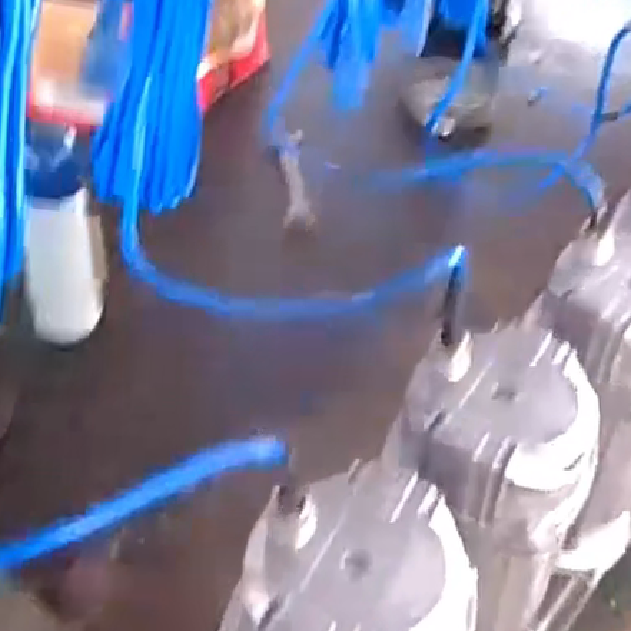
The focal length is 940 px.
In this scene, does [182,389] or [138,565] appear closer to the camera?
[138,565]

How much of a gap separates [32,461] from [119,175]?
0.362 m

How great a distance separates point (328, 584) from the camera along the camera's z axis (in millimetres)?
502

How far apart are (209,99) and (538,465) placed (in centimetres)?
94.6

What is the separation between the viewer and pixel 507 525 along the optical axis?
0.589 metres

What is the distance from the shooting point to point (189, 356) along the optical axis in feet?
3.248

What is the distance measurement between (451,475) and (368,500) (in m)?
0.064

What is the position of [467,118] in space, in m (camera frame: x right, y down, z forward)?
(0.224, -0.291, 1.349)

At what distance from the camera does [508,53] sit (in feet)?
5.265

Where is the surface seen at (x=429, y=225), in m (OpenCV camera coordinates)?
(0.157, -0.124, 1.271)

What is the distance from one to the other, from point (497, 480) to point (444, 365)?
0.264 ft

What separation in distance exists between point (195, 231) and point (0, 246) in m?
1.043

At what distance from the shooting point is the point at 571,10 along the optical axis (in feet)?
5.038

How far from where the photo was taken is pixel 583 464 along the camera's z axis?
2.015ft

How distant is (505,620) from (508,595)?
21 mm

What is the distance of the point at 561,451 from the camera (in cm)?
60.6

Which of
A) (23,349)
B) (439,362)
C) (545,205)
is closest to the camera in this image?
(439,362)

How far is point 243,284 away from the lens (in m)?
1.475

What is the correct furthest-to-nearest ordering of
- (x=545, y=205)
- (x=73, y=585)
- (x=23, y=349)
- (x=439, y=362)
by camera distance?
(x=545, y=205)
(x=23, y=349)
(x=73, y=585)
(x=439, y=362)

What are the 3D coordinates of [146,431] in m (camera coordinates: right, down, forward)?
(-0.173, 0.117, 0.991)

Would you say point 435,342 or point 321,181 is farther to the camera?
point 321,181

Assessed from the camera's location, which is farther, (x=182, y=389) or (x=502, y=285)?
(x=502, y=285)

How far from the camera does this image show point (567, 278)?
71.6 centimetres
